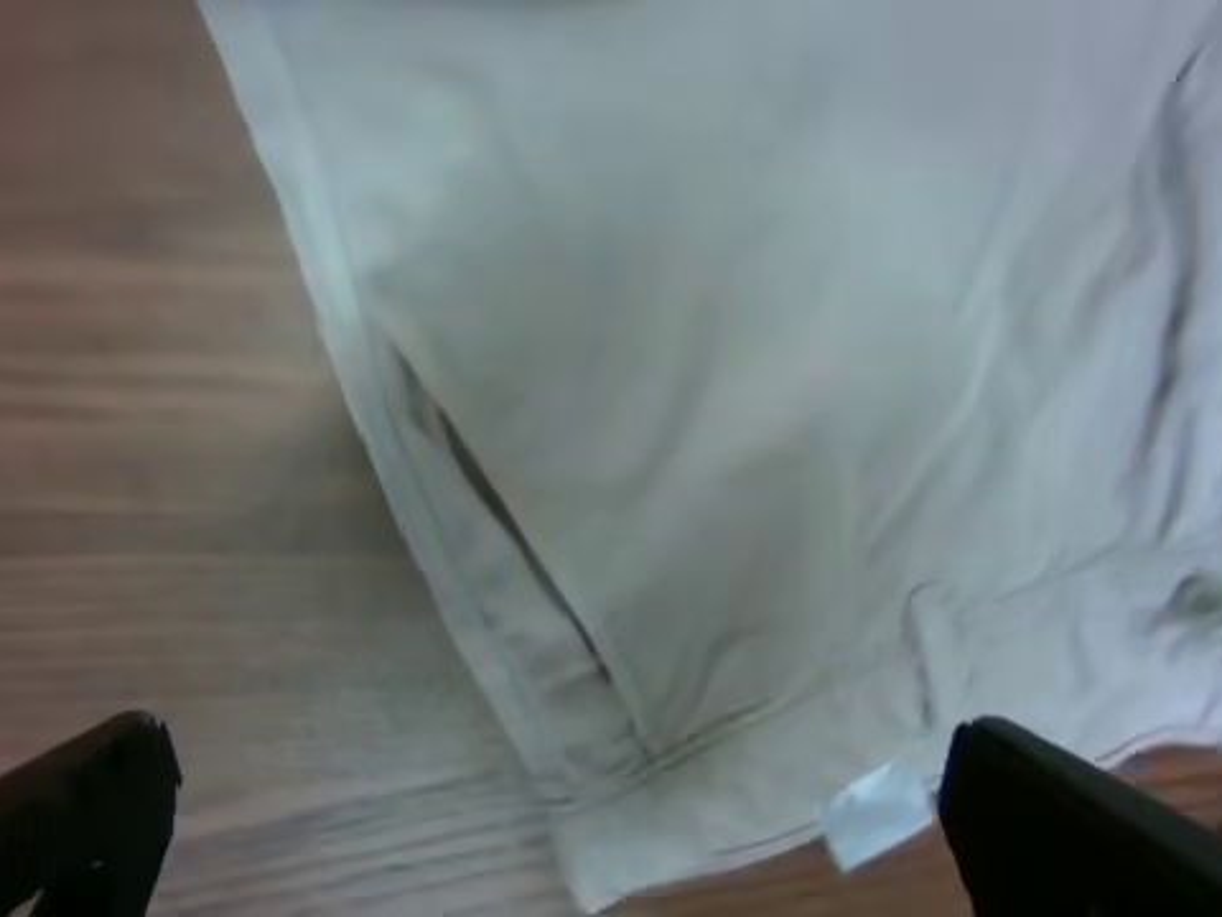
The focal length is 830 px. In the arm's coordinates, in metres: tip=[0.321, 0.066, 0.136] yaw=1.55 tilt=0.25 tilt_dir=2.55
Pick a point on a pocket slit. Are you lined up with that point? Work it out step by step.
Pocket slit: pixel (474, 475)
Going straight down, the gripper lands at: (488, 465)
Gap right in the picture ≈ -0.004 m
Gap up in the picture ≈ -0.002 m
Picture right, in the arm's axes = (cos(yaw), sin(yaw)) = (cos(1.55), sin(1.55)) = (0.021, 1.000)
Picture up, in the arm's axes = (-sin(yaw), cos(yaw)) = (-1.000, 0.021)
Move = gap right · picture right + gap up · picture up = -0.004 · (0.021, 1.000) + (-0.002) · (-1.000, 0.021) = (0.002, -0.004) m
Goal = tip + move = (0.321, 0.066) + (0.002, -0.004) = (0.323, 0.062) m
Length of the move = √(0.002² + (-0.004)²) = 0.004 m
Lined up (within 0.02 m)? 0.004 < 0.02, so yes
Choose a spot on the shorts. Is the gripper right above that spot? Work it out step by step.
Shorts: pixel (821, 334)
Going straight down, the gripper lands at: (488, 465)
Gap right in the picture ≈ 0.098 m
Gap up in the picture ≈ 0.038 m
Picture right, in the arm's axes = (cos(yaw), sin(yaw)) = (cos(1.55), sin(1.55)) = (0.021, 1.000)
Picture up, in the arm's axes = (-sin(yaw), cos(yaw)) = (-1.000, 0.021)
Move = gap right · picture right + gap up · picture up = 0.098 · (0.021, 1.000) + 0.038 · (-1.000, 0.021) = (-0.036, 0.099) m
Goal = tip + move = (0.321, 0.066) + (-0.036, 0.099) = (0.285, 0.165) m
Length of the move = √((-0.036)² + 0.099²) = 0.105 m
Lined up (within 0.02 m)? 0.105 ≥ 0.02, so no
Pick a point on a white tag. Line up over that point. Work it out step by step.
White tag: pixel (869, 816)
Going straight down, the gripper lands at: (488, 465)
Gap right in the picture ≈ 0.127 m
Gap up in the picture ≈ -0.122 m
Picture right, in the arm's axes = (cos(yaw), sin(yaw)) = (cos(1.55), sin(1.55)) = (0.021, 1.000)
Picture up, in the arm's axes = (-sin(yaw), cos(yaw)) = (-1.000, 0.021)
Move = gap right · picture right + gap up · picture up = 0.127 · (0.021, 1.000) + (-0.122) · (-1.000, 0.021) = (0.125, 0.124) m
Goal = tip + move = (0.321, 0.066) + (0.125, 0.124) = (0.446, 0.190) m
Length of the move = √(0.125² + 0.124²) = 0.176 m
Already lined up (within 0.02 m)? 0.176 ≥ 0.02, so no
